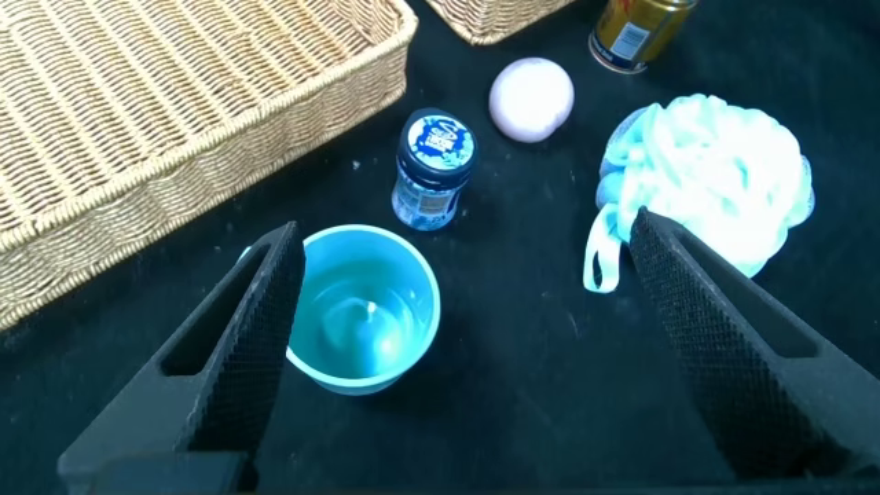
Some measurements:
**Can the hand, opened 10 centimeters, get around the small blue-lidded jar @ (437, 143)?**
Yep

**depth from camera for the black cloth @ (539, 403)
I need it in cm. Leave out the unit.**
29.2

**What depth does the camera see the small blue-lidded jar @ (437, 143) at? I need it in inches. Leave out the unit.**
10.5

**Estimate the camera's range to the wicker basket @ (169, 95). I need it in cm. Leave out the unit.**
33.7

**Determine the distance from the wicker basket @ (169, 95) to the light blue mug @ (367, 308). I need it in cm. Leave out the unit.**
22.7

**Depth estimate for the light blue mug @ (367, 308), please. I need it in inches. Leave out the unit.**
11.5

